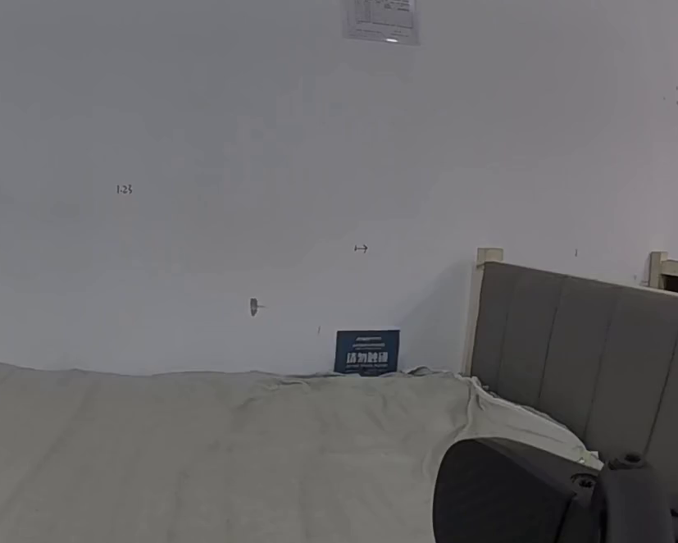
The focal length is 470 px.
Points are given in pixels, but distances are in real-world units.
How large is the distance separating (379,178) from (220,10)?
61.1cm

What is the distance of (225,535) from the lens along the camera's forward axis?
52.6 cm

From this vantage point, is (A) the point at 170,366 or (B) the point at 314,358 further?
(B) the point at 314,358

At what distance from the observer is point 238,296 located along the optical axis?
1158 mm

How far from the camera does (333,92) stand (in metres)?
1.165

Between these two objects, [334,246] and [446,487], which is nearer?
[446,487]

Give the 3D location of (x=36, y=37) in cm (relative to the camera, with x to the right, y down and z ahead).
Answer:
(-76.8, -62.3, 93.2)

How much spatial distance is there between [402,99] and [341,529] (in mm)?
1039

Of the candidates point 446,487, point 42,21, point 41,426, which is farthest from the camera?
point 42,21

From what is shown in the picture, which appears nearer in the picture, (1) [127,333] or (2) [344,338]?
(1) [127,333]

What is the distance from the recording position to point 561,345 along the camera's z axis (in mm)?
875

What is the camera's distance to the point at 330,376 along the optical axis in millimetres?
1179

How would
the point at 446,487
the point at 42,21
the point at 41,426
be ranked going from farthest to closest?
the point at 42,21 > the point at 41,426 > the point at 446,487

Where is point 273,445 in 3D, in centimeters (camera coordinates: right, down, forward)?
(-10.1, 30.5, 78.1)

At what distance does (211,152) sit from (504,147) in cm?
84.3

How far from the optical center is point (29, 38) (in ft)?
3.040

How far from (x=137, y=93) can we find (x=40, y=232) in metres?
0.442

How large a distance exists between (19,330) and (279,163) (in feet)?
2.693

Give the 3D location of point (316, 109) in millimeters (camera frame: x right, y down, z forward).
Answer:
(-45, -414, 1159)

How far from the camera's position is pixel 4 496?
1.542ft

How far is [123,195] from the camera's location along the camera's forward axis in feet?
3.452

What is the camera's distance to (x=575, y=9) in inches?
53.15

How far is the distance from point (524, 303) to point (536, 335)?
87 millimetres
